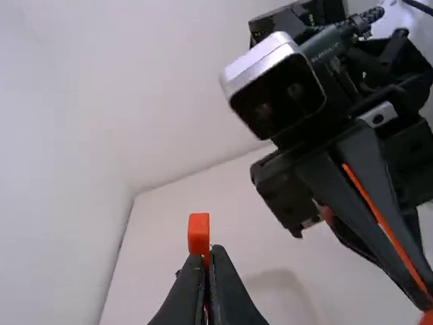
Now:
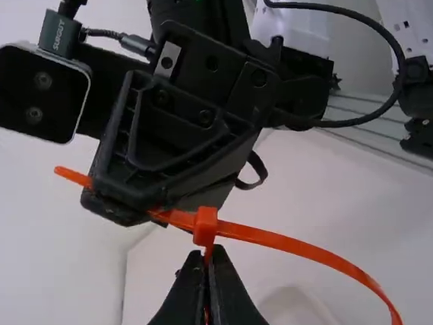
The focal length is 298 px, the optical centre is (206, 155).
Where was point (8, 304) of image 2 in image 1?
[37, 204]
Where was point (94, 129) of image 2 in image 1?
moved
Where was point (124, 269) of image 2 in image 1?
[130, 209]
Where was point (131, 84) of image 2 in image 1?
moved
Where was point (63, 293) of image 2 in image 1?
[79, 211]
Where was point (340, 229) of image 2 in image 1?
hidden
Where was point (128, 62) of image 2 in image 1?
moved
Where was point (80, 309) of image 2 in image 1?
[89, 230]
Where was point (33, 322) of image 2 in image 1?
[52, 226]
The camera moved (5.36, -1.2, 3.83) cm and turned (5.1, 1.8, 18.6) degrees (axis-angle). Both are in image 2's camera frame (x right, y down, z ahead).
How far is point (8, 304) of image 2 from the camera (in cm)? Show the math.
Match in image 1: (37, 204)
Lens distortion: small
Without the rotation = (37, 204) rotated by (-5.1, -1.8, -18.6) degrees = (50, 288)
Parallax in x = 50 - 8 = 42 px
Pixels from centre = 50 - 206 = -156 px
Depth = (focal length * move right - pixels from centre * move ahead) / parallax = (298 * 5.36 - (-156) * 3.83) / 42 = (1597.28 - (-597.48)) / 42 = 2194.76 / 42 = 52.3 cm
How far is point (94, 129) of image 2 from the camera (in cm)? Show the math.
Match in image 1: it moved, so can't triangulate
Depth ~ 17.9 cm
